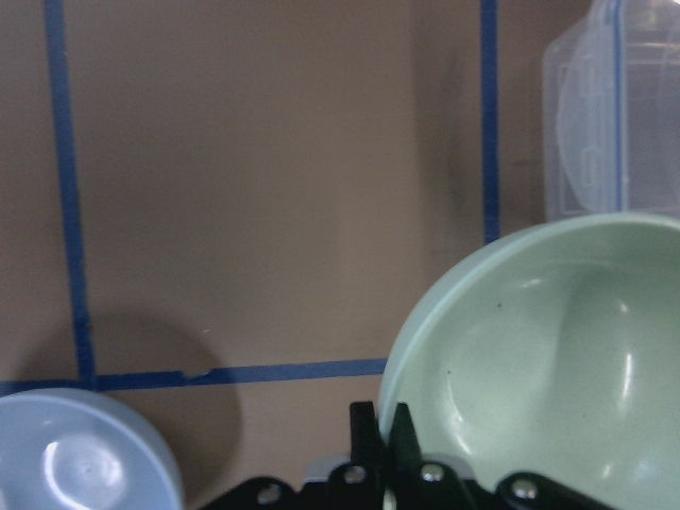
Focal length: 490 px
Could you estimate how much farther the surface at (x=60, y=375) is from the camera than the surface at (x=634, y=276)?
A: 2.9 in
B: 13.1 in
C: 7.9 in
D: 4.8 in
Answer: D
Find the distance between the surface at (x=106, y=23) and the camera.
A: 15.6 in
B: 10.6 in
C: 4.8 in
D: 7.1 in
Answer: B
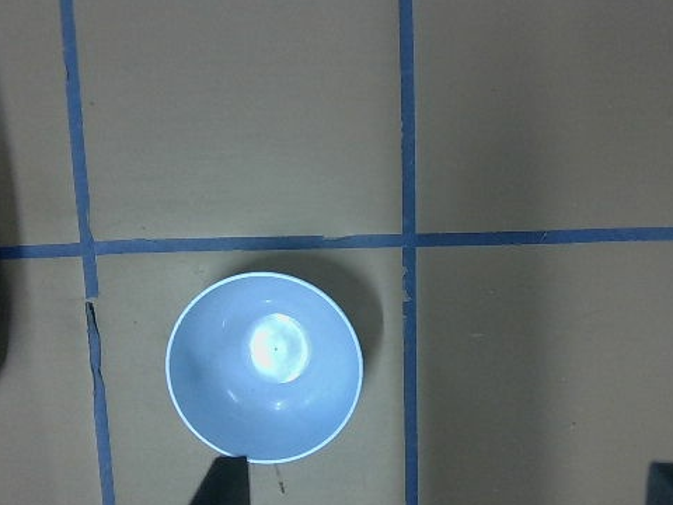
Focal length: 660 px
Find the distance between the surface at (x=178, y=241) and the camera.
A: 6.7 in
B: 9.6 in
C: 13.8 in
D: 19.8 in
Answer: D
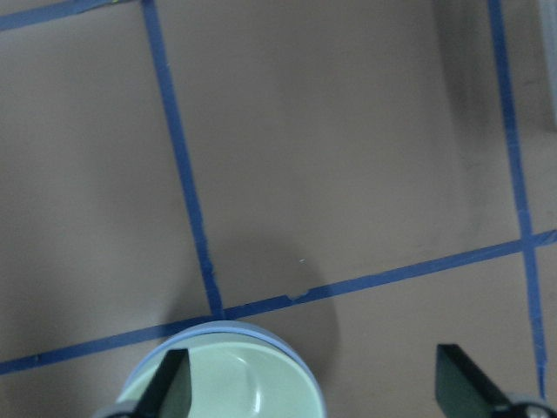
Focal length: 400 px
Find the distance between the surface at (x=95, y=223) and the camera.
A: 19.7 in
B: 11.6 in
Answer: B
